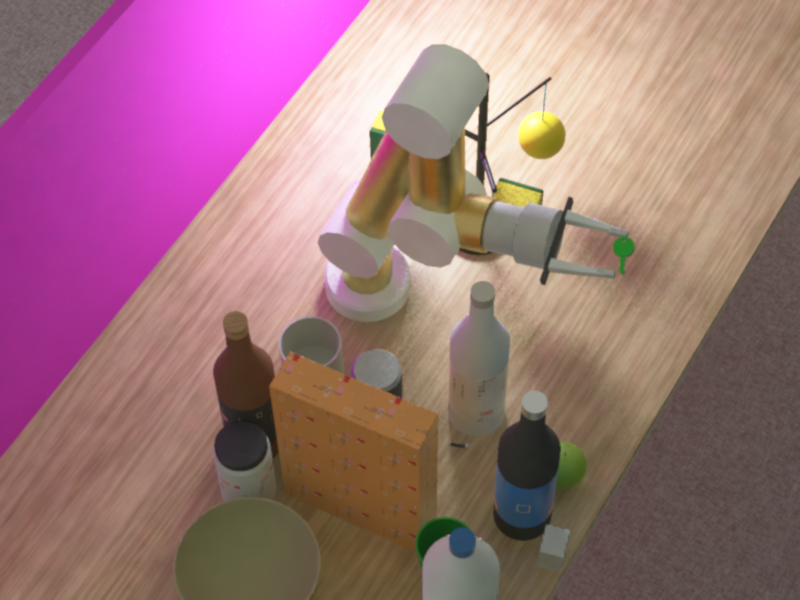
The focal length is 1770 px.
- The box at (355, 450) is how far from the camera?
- 6.9 ft.
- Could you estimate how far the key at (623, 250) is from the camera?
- 7.0 ft.
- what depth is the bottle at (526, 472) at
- 7.0 ft.
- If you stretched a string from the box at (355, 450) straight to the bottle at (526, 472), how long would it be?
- 0.7 ft.
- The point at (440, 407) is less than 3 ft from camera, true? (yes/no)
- No.
